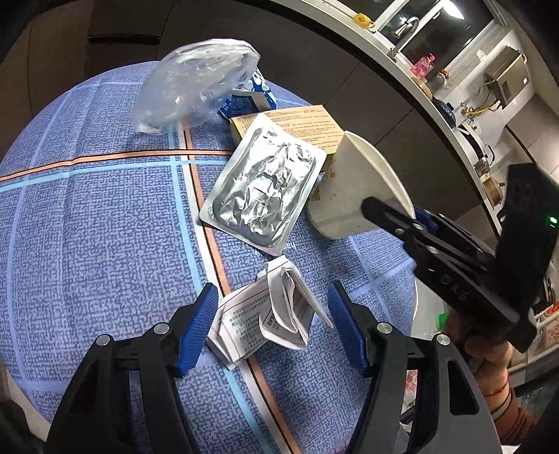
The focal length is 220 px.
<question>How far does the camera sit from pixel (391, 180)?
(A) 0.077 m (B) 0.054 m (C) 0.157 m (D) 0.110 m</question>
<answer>C</answer>
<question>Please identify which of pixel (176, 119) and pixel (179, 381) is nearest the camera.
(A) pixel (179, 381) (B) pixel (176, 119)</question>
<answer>A</answer>
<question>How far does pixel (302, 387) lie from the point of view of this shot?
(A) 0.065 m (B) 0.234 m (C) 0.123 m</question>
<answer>C</answer>
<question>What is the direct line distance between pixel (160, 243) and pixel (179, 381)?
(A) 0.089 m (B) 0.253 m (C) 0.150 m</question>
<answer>A</answer>
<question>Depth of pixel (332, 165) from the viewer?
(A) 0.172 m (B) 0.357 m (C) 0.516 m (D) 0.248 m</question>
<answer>A</answer>
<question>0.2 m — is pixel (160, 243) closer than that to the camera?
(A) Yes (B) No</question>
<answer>A</answer>
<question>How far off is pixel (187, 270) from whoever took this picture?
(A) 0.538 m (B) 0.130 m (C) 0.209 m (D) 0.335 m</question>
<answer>B</answer>
